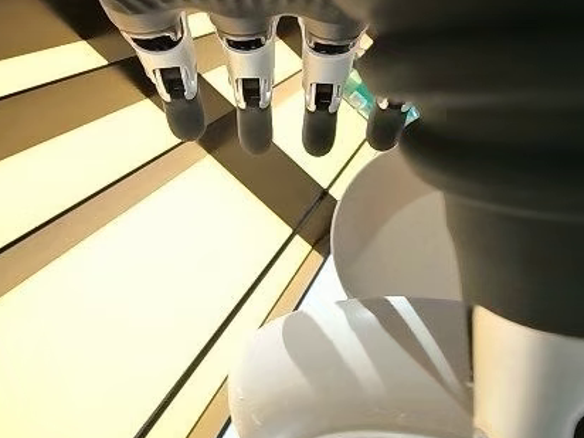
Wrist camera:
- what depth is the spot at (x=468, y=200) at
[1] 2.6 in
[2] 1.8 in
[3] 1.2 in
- 1
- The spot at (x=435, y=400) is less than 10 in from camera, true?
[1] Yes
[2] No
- 1
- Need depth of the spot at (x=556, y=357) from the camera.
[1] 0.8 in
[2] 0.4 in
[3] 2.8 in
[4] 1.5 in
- 3
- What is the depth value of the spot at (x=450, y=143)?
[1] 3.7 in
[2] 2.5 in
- 2
